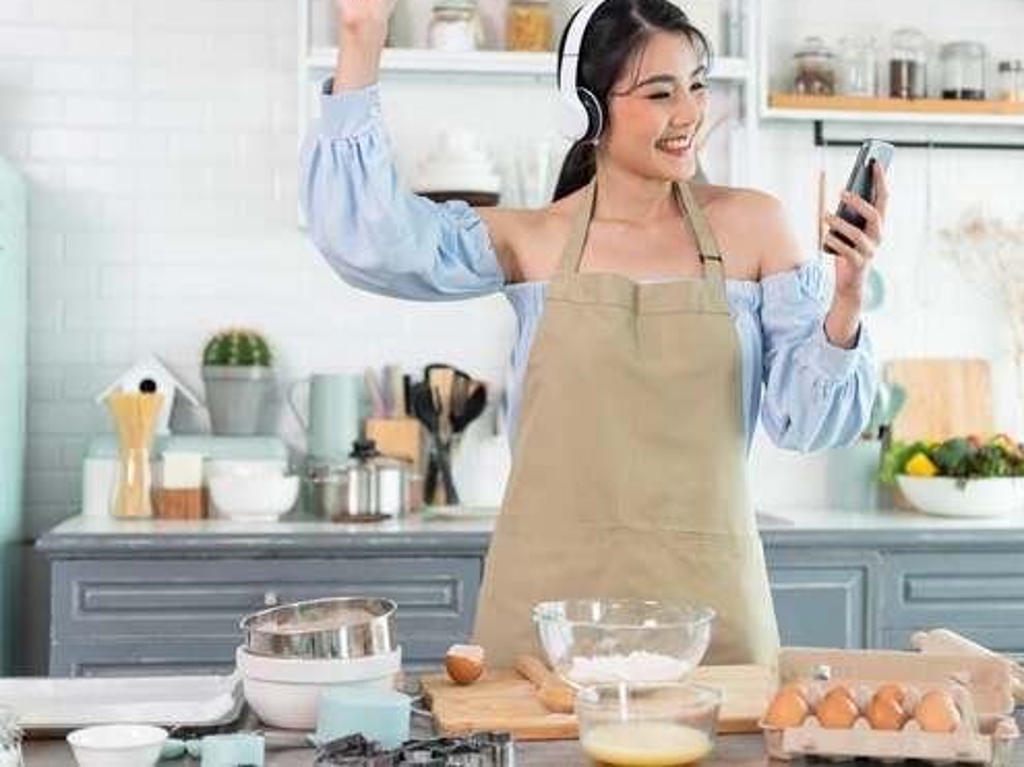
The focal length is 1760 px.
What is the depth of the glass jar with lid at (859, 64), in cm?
546.9
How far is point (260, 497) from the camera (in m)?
4.863
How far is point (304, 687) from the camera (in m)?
2.309
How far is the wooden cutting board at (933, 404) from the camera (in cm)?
559.8
